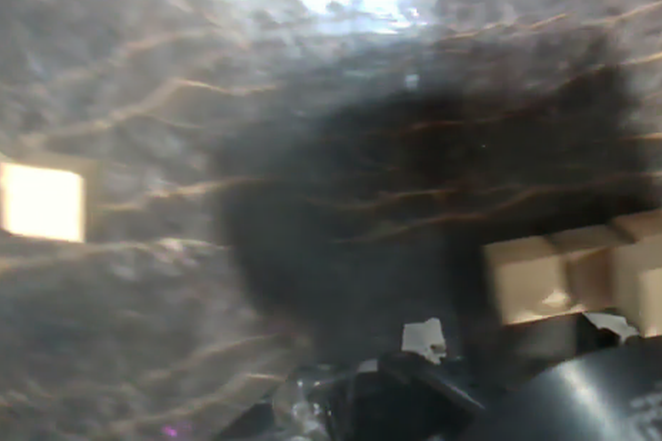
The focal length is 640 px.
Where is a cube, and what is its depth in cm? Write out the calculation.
Pixel: (50, 181)
Opposite edges: (1, 191), (97, 201)
Size in pixels = √((97 − 1)² + (201 − 191)²) = 97 px
Physical size ≈ 4.2 cm
Depth = focal length × physical size / size in pixels = 640 × 4.2 / 97 = 27.7 cm
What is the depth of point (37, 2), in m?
0.278
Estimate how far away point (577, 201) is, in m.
0.317
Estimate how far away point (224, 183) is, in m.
0.303
